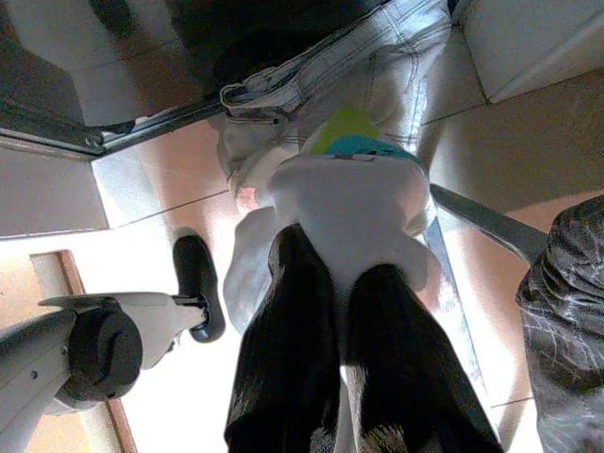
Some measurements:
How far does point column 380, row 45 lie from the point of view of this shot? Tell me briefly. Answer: Estimated at 0.576 m.
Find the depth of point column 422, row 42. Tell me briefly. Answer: Roughly 0.550 m from the viewpoint.
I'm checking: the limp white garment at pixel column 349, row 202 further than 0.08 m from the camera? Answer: yes
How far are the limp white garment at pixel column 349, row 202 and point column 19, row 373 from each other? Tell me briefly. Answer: Somewhere around 0.284 m.
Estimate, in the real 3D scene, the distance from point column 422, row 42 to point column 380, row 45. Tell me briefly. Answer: Straight line: 0.061 m.
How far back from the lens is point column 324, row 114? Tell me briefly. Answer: Somewhere near 0.519 m.
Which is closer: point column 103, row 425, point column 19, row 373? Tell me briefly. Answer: Point column 19, row 373, I think.
